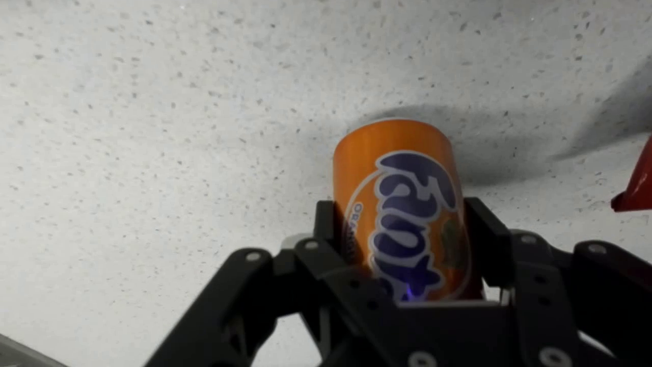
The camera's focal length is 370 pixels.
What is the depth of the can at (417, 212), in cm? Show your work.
Actual size ≈ 4.9 cm
Opposite edges: (341, 228), (463, 203)
Size in the image = √((463 - 341)² + (228 - 203)²) = 125 px
Depth = focal length × actual size / size in the image = 370 × 4.9 / 125 = 14.5 cm
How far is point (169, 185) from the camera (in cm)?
21.0
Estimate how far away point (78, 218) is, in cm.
23.3
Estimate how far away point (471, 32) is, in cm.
14.5
